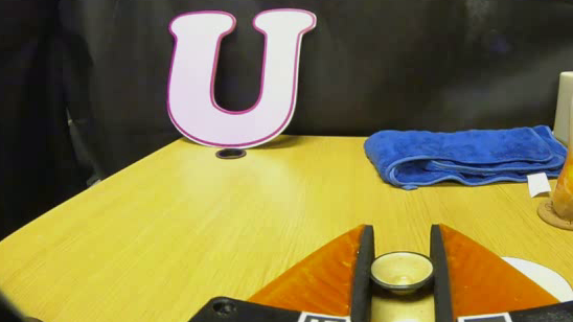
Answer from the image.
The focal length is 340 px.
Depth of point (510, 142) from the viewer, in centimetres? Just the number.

44.7

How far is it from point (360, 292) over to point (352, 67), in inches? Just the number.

22.0

